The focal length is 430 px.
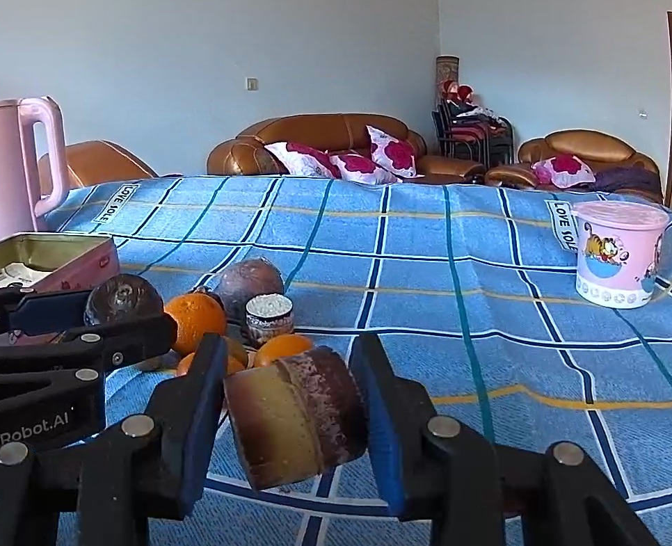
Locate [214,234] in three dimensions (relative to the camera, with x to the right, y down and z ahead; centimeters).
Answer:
(-14.6, -4.5, 50.0)

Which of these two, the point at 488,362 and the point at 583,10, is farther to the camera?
the point at 583,10

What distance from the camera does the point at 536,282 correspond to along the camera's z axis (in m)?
0.398

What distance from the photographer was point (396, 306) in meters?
0.351

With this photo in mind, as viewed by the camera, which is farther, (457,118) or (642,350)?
(457,118)

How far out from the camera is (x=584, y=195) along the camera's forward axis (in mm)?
511

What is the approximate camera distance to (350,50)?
3.354 m

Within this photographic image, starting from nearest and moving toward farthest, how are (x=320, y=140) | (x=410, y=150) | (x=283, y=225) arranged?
1. (x=283, y=225)
2. (x=320, y=140)
3. (x=410, y=150)

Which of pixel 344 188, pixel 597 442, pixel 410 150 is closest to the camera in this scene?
pixel 597 442

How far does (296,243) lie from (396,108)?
12.643ft

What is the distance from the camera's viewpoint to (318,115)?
10.053 feet

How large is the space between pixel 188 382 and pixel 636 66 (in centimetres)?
445.2

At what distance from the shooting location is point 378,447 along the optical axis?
8.6 cm

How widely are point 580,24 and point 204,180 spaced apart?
14.015ft

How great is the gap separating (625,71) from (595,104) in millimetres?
473

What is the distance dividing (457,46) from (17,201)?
4.738m

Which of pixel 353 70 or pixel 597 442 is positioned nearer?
pixel 597 442

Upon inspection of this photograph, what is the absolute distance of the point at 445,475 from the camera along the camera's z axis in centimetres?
6.8

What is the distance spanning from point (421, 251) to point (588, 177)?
10.422ft

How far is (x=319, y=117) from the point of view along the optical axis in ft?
10.027

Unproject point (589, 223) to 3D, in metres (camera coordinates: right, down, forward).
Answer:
(0.236, -0.039, 0.343)

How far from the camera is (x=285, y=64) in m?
2.943

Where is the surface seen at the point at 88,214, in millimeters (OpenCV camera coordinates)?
(-370, -82, 559)
